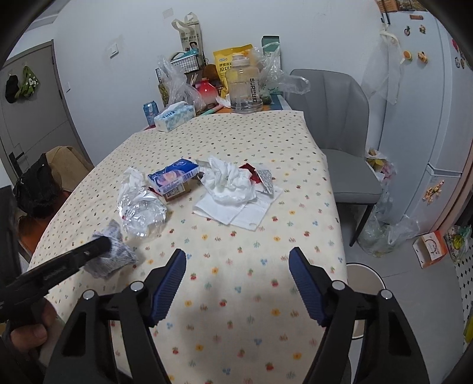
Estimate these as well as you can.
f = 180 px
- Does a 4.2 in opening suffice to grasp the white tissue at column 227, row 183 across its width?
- yes
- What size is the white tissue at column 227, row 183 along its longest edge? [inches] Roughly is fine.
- 3 in
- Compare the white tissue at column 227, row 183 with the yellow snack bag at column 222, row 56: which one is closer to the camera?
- the white tissue
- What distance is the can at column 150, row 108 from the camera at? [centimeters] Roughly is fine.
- 67 cm
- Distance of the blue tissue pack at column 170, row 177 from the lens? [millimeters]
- 254 mm
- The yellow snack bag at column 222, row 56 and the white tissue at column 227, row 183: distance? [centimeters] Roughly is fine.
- 77 cm
